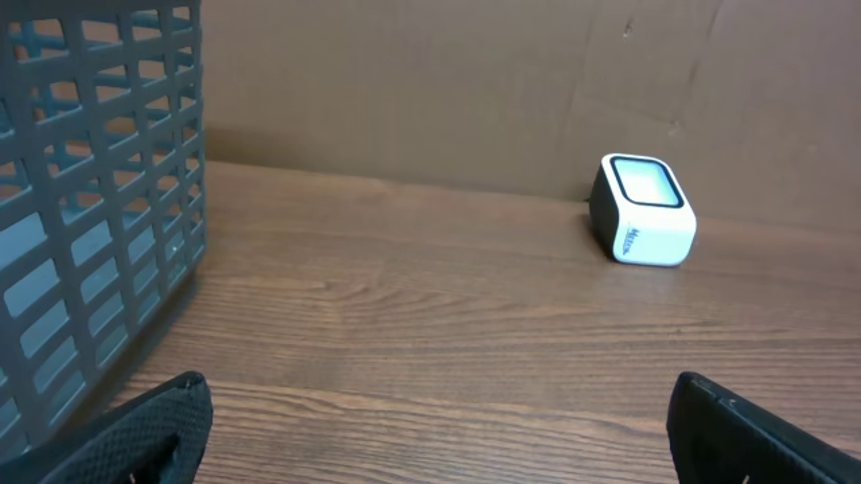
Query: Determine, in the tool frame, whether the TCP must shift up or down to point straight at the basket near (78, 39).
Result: Up
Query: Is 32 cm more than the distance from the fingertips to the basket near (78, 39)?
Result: Yes
